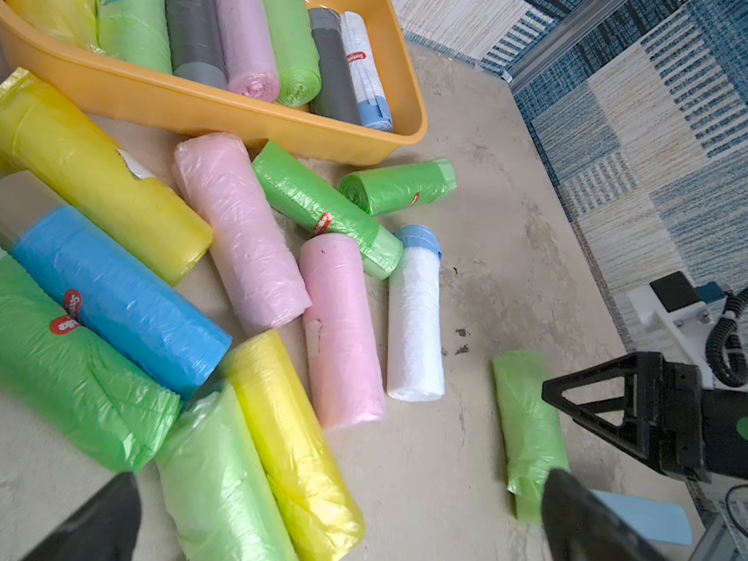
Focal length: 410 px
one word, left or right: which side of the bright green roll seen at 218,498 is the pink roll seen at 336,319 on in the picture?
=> right
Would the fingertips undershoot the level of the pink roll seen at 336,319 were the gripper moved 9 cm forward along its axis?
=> yes
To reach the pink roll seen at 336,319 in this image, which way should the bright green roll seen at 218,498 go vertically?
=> up
